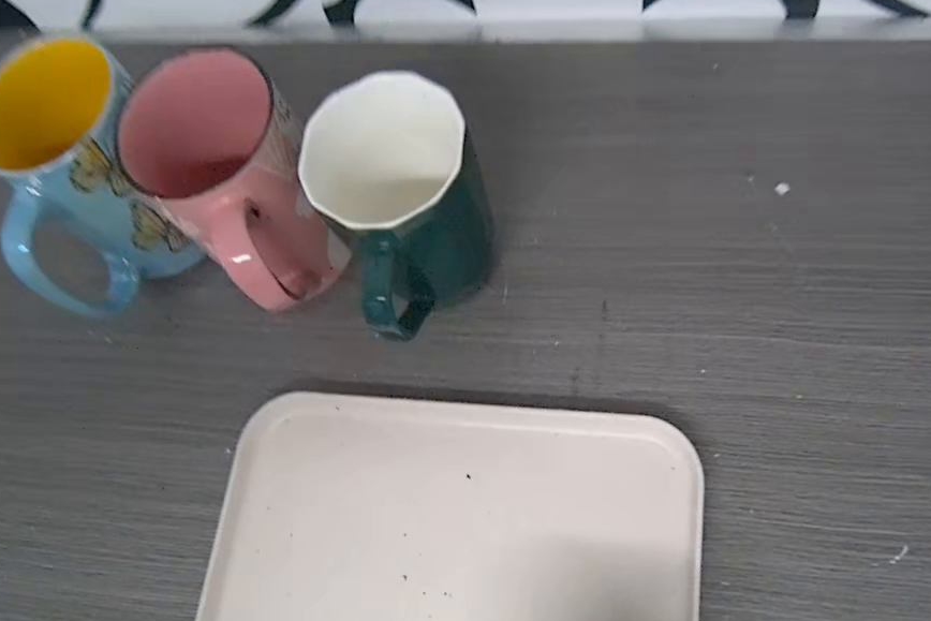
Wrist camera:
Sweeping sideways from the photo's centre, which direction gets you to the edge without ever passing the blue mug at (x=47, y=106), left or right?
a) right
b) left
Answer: a
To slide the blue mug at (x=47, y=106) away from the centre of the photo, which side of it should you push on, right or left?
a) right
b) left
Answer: a
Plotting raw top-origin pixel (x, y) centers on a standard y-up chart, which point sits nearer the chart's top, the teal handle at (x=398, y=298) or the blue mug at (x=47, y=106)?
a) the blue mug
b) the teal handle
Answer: b
